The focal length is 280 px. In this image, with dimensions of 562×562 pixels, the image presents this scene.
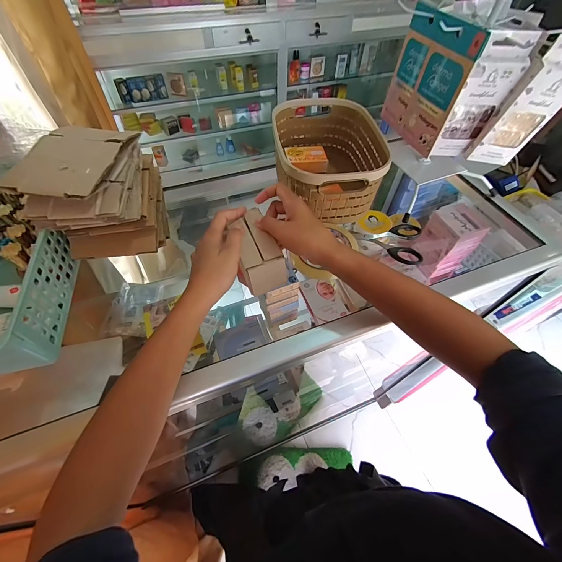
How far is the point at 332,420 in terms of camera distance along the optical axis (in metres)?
1.22

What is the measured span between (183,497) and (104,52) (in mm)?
2059

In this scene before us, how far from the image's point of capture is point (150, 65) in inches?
58.81

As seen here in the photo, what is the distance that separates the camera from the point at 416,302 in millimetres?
298

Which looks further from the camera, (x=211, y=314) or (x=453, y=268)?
(x=211, y=314)

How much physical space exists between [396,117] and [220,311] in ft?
2.08

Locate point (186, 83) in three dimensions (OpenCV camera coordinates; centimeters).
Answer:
(-50.0, -104.3, 149.0)

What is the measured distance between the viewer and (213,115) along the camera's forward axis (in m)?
1.64

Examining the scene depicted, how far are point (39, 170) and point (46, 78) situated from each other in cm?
73.9

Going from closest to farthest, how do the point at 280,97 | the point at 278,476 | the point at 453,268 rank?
the point at 453,268, the point at 278,476, the point at 280,97

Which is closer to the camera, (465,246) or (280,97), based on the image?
(465,246)

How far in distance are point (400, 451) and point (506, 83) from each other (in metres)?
1.32

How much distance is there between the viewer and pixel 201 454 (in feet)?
3.23

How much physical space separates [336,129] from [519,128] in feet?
0.90

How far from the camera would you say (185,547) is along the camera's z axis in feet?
2.60

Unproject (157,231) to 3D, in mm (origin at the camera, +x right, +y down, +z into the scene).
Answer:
(-164, -66, 375)

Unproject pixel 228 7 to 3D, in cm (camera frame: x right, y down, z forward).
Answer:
(-26.5, -137.8, 142.1)

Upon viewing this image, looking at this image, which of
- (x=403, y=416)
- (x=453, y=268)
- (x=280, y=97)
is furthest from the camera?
(x=280, y=97)

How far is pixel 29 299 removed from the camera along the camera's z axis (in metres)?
0.29

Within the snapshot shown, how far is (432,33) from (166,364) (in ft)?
1.65

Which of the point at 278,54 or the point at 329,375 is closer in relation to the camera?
the point at 329,375

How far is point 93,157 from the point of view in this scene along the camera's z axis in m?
0.33

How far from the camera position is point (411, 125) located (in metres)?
0.42
